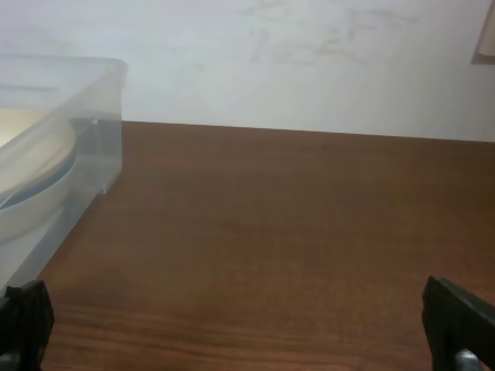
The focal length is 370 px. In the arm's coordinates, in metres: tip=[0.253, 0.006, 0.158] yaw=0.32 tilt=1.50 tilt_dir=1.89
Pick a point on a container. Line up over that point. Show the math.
Container: pixel (21, 191)
Going straight down, the gripper lands: below the picture
Offset right in the picture ≈ -0.157 m
Offset up in the picture ≈ 0.167 m
Picture right, in the arm's axes = (cos(yaw), sin(yaw)) = (cos(0.32), sin(0.32)) = (0.949, 0.315)
Picture up, in the arm's axes = (-sin(yaw), cos(yaw)) = (-0.315, 0.949)
Move = offset right · picture right + offset up · picture up = -0.157 · (0.949, 0.315) + 0.167 · (-0.315, 0.949) = (-0.202, 0.109) m
Goal = tip + move = (0.253, 0.006) + (-0.202, 0.109) = (0.051, 0.115) m
Distance to move = √((-0.202)² + 0.109²) = 0.230 m
Lined up already (within 0.02 m)? 0.230 ≥ 0.02, so no
